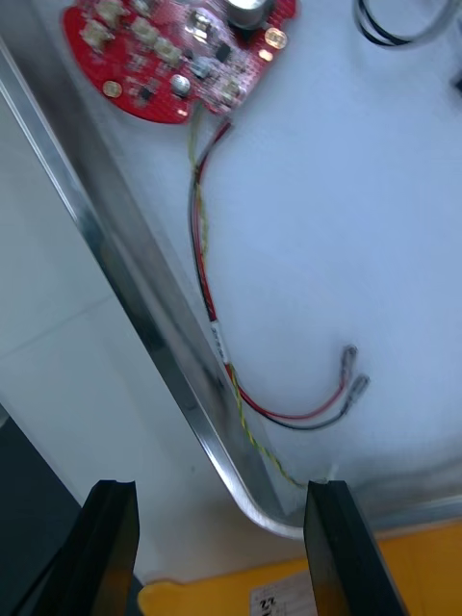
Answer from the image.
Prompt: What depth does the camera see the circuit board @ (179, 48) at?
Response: About 14.9 cm.

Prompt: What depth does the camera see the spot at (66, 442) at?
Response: About 26.0 cm.

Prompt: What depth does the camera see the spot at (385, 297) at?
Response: About 17.9 cm.

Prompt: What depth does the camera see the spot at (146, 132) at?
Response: About 17.3 cm.

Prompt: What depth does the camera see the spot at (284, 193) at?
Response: About 17.2 cm.

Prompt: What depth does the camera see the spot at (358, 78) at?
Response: About 15.2 cm.

